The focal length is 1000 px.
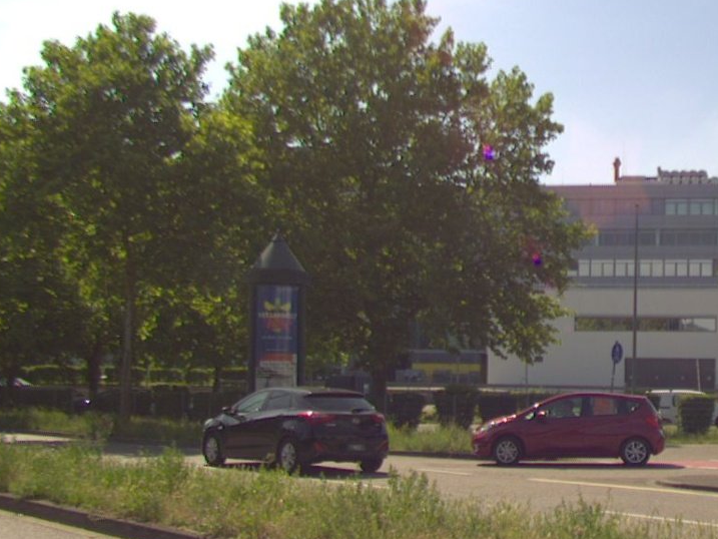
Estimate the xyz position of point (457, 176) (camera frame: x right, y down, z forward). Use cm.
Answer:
(348, -316, 3541)

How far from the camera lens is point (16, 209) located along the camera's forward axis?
33362 millimetres

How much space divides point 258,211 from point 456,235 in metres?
6.54

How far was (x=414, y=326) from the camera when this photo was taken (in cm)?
3609

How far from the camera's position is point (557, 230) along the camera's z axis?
38.8 meters

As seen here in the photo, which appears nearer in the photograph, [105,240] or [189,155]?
[189,155]

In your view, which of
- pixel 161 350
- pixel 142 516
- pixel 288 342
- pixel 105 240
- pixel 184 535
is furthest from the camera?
pixel 161 350

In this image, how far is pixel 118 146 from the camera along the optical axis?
31.6 meters

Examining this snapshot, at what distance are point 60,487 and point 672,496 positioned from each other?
7.77 meters

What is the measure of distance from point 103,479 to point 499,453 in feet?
32.4

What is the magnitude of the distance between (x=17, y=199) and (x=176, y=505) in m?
26.0

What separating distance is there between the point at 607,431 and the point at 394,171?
58.5 ft

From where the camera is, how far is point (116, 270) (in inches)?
1350

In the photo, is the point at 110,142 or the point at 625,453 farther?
the point at 110,142

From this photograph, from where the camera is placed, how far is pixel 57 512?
35.3 feet

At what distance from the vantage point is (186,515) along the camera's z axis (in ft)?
30.8

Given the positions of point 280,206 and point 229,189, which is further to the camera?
point 280,206

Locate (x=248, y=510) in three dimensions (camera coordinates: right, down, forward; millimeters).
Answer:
(-919, 2024, 8885)

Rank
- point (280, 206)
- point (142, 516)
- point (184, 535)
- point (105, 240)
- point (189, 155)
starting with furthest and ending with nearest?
1. point (280, 206)
2. point (105, 240)
3. point (189, 155)
4. point (142, 516)
5. point (184, 535)

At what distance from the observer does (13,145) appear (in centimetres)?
3346

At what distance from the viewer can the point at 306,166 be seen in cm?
3807

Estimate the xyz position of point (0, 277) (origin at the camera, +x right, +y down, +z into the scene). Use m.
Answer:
(-13.40, 0.45, 42.72)

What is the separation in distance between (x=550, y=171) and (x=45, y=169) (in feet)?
56.2
